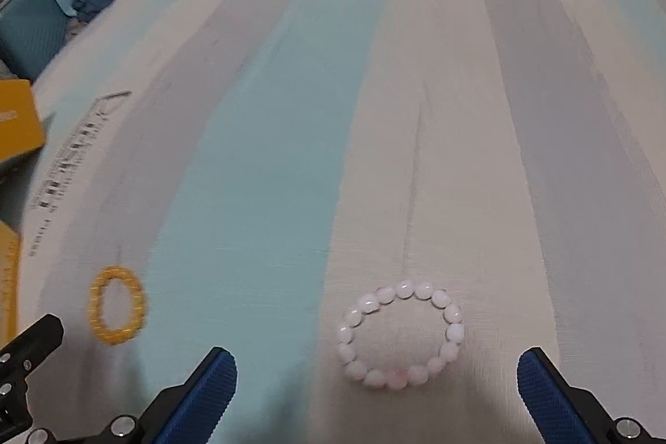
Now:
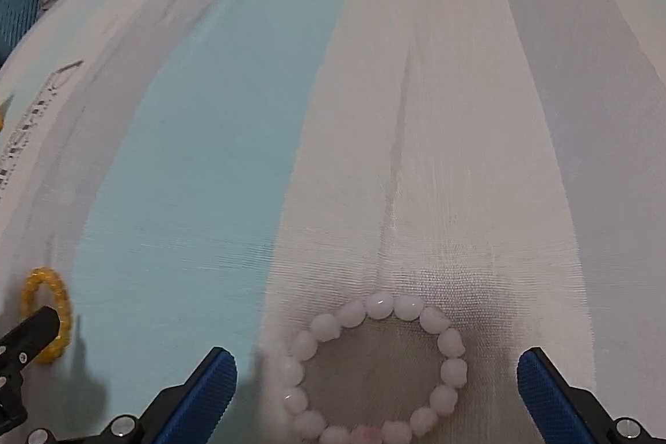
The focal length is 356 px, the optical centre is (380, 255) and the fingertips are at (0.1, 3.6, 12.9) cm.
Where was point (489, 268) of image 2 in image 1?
[480, 266]
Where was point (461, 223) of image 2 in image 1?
[460, 235]
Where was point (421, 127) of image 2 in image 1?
[431, 166]
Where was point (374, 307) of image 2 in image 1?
[401, 290]
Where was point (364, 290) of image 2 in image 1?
[393, 279]
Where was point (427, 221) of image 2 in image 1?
[436, 234]
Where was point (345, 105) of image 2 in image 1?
[374, 147]
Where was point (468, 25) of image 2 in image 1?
[467, 81]
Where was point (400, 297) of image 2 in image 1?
[418, 283]
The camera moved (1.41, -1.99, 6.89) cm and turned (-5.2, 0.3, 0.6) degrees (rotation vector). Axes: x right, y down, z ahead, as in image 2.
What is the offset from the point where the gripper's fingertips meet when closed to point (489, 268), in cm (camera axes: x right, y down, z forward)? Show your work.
Same point in image 1: (480, 266)
Lens distortion: small
Corrected for the turn = (480, 266) rotated by (5.2, -0.3, -0.6) degrees = (478, 233)
Shift in y = 233 - 268 = -35 px
Pixels from centre = 233 - 255 = -22 px
Depth = (focal length * move down - pixels from centre * move ahead) / shift = (356 * (-1.99) - (-22) * 6.89) / (-35) = (-708.44 - (-151.58)) / (-35) = -556.86 / (-35) = 15.9 cm
Right of the camera ≈ 5.1 cm
Down from the camera ≈ 0.6 cm
Offset = (right, down, depth) - fingertips = (5.1, 0.6, 15.9) - (0.1, 3.6, 12.9) = (5.0, -3.0, 3.0) cm
Between the fingers? no
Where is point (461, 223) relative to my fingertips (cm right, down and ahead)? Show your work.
Same point in image 1: (460, 235)
Lens distortion: small
Corrected for the turn = (460, 235) rotated by (5.2, -0.3, -0.6) degrees = (458, 202)
Shift in y = 202 - 223 = -21 px
Pixels from centre = 202 - 255 = -53 px
Depth = (focal length * move down - pixels from centre * move ahead) / shift = (356 * (-1.99) - (-53) * 6.89) / (-21) = (-708.44 - (-365.17)) / (-21) = -343.27 / (-21) = 16.3 cm
Right of the camera = (x - centre x) * depth / focal length = (461 - 380) * 16.3 / 356 = 3.7 cm
Down from the camera = (y - centre y) * depth / focal length = (223 - 255) * 16.3 / 356 = -1.5 cm
Offset = (right, down, depth) - fingertips = (3.7, -1.5, 16.3) - (0.1, 3.6, 12.9) = (3.6, -5.1, 3.4) cm
Between the fingers? no
